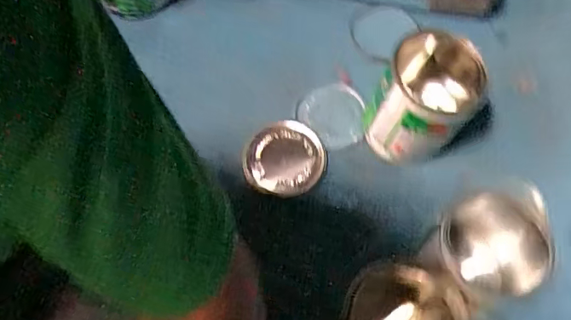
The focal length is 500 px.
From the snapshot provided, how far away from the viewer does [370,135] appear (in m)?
0.944

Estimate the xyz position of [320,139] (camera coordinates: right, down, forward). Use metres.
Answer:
(0.071, -0.042, 1.011)

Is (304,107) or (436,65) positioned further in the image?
(304,107)

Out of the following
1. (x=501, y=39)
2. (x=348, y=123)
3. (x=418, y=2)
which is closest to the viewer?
(x=348, y=123)

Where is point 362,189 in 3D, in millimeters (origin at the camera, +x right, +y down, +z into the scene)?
(144, 55, 938)

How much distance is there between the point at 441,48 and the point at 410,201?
0.279 metres

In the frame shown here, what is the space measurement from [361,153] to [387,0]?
14.75 inches

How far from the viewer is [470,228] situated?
846mm

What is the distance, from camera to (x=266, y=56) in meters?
1.196

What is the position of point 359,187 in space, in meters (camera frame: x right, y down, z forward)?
(0.138, 0.052, 0.941)

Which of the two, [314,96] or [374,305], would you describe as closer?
[374,305]

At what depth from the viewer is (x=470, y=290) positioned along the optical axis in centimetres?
71.2

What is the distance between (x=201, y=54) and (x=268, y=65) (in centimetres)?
20.0

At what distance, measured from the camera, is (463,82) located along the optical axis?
0.944 meters

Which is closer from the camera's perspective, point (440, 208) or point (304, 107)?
point (440, 208)

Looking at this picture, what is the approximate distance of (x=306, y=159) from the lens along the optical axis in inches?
38.65

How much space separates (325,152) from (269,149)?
0.110 meters

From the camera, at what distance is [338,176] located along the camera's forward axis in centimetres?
96.1

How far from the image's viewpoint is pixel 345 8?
1160 millimetres

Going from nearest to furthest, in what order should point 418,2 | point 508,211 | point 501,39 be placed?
point 508,211
point 418,2
point 501,39

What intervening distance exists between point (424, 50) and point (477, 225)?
32.5 centimetres

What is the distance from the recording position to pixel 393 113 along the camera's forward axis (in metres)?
0.860

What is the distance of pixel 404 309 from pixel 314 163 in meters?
0.312
